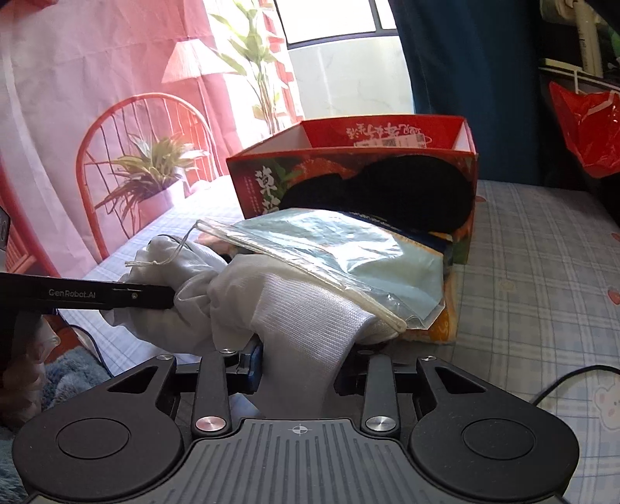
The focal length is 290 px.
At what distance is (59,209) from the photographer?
1.427 feet

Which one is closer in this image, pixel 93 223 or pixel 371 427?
pixel 371 427

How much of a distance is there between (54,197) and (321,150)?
53.0 cm

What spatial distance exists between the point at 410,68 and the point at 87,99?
66.6 cm

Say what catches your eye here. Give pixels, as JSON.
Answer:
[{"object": "bagged face mask", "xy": [341, 248]}]

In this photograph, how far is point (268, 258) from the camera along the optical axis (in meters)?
0.144

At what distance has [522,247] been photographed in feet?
0.934

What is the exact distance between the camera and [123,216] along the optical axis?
572 millimetres

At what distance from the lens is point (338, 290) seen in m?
0.122

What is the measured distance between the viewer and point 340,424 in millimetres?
58

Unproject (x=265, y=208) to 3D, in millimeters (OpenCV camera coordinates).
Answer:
(-42, -85, 383)

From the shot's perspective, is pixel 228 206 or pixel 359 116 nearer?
pixel 359 116

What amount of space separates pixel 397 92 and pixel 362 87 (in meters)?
0.256

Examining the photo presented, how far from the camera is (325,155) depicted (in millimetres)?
292

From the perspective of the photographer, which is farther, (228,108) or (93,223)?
(228,108)

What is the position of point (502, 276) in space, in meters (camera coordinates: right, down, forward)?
(0.227, 0.005, 0.260)

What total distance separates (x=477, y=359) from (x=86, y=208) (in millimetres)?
695

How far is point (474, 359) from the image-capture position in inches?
7.84
